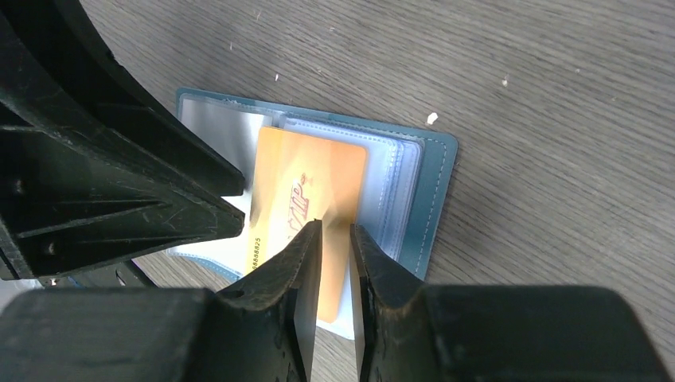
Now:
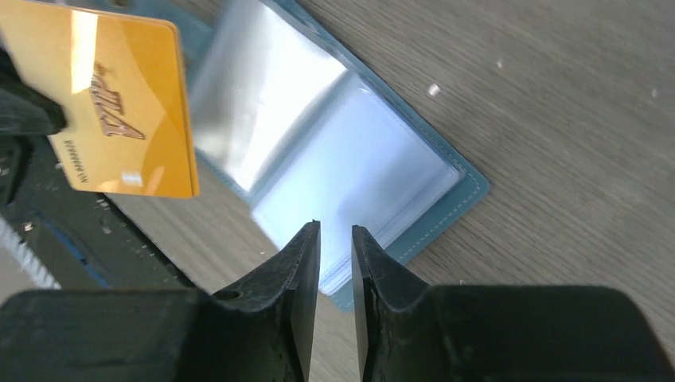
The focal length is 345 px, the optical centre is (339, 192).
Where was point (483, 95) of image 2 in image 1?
[489, 119]
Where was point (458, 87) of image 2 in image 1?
[459, 113]
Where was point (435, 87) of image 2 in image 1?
[434, 116]
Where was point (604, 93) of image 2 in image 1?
[640, 103]
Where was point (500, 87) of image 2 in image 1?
[508, 109]
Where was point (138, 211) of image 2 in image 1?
[148, 263]
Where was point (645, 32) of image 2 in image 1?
out of view
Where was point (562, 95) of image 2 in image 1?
[586, 111]
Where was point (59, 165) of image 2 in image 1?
hidden
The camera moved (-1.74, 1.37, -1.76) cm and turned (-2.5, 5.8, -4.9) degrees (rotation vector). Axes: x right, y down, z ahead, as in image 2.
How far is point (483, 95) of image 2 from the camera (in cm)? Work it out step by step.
Match in image 1: (489, 119)
Lens distortion: small
Corrected for the turn = (489, 119) rotated by (2.5, -5.8, 4.9) degrees = (456, 118)
Disparity in x = 456 - 483 = -27 px
Pixels from centre = 456 - 339 = 117 px
Depth = (focal length * move right - pixels from centre * move ahead) / disparity = (345 * (-1.74) - 117 * (-1.76)) / (-27) = (-600.3 - (-205.92)) / (-27) = -394.38 / (-27) = 14.6 cm
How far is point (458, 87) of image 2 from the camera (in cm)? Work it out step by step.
Match in image 1: (459, 113)
Lens distortion: small
Corrected for the turn = (459, 113) rotated by (2.5, -5.8, 4.9) degrees = (429, 109)
Disparity in x = 429 - 458 = -29 px
Pixels from centre = 429 - 339 = 90 px
Depth = (focal length * move right - pixels from centre * move ahead) / disparity = (345 * (-1.74) - 90 * (-1.76)) / (-29) = (-600.3 - (-158.4)) / (-29) = -441.9 / (-29) = 15.2 cm
